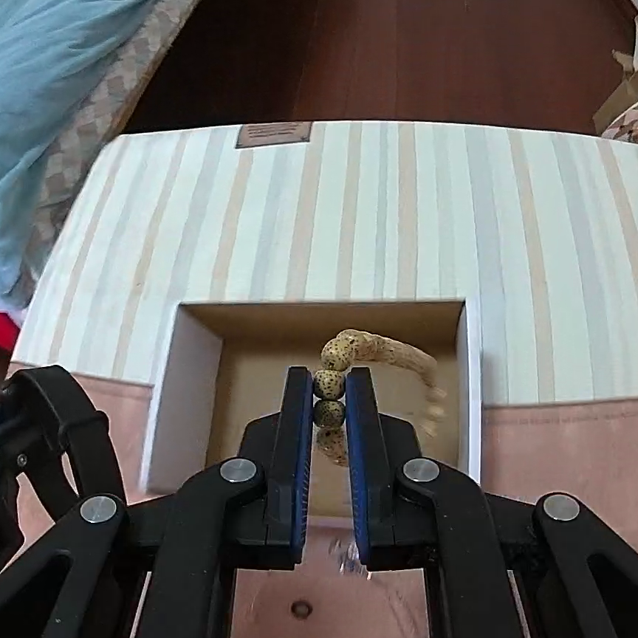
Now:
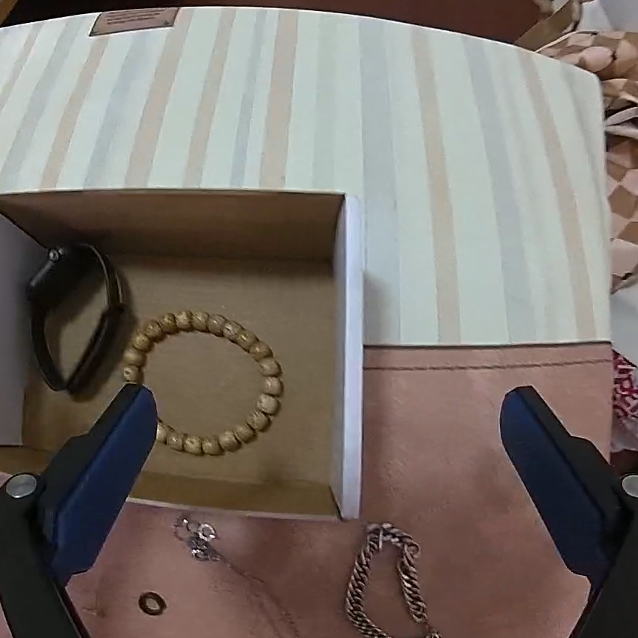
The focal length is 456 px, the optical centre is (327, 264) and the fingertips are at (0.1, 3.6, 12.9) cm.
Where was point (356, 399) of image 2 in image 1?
[476, 450]
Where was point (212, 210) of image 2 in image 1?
[368, 312]
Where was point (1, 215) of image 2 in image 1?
[192, 317]
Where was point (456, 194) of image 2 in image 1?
[551, 280]
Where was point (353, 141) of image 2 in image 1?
[468, 239]
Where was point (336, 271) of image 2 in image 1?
[459, 353]
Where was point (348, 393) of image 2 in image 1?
[471, 446]
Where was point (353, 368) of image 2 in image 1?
[474, 427]
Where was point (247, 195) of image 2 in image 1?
[395, 303]
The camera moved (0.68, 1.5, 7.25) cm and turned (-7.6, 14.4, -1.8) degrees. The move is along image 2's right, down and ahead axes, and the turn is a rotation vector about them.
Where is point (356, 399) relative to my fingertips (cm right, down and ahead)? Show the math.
Match in image 1: (476, 450)
Lens distortion: too large to triangulate
Depth ≈ 14.7 cm
Right of the camera ≈ 1.0 cm
Down from the camera ≈ 4.5 cm
Offset = (right, down, depth) - fingertips = (1.0, 4.5, 14.7) - (0.1, 3.6, 12.9) = (0.9, 0.9, 1.8) cm
Would closing now pinch that exact spot? no
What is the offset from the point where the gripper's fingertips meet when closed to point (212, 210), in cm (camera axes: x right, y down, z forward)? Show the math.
Match in image 1: (368, 312)
Lens distortion: too large to triangulate
Depth ≈ 18.4 cm
Right of the camera ≈ -4.8 cm
Down from the camera ≈ -2.2 cm
Offset = (right, down, depth) - fingertips = (-4.8, -2.2, 18.4) - (0.1, 3.6, 12.9) = (-4.9, -5.8, 5.5) cm
Would closing now pinch that exact spot? no
